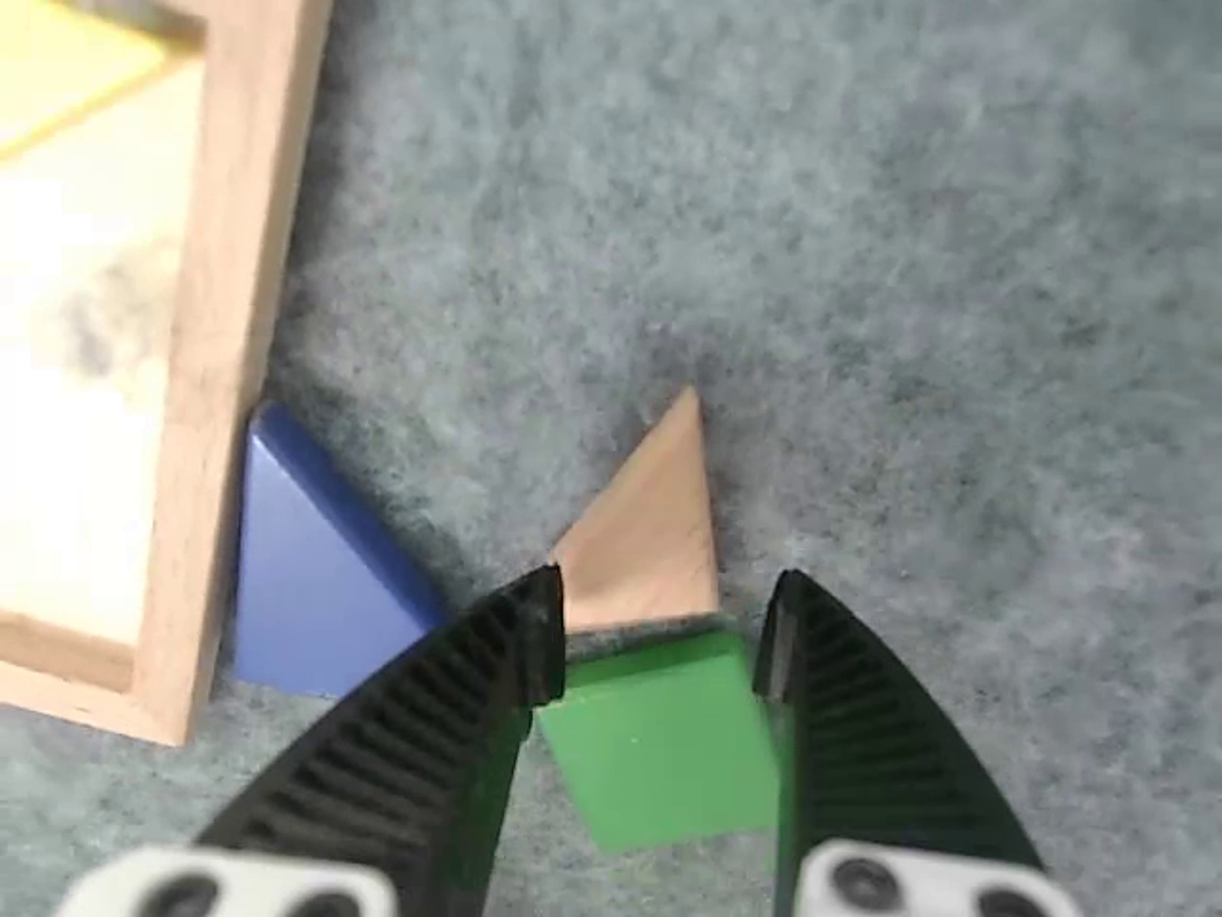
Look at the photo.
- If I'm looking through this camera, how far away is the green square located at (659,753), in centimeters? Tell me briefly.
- The green square located at (659,753) sits 14.0 cm from the camera.
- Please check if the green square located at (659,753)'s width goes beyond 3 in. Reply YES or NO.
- NO
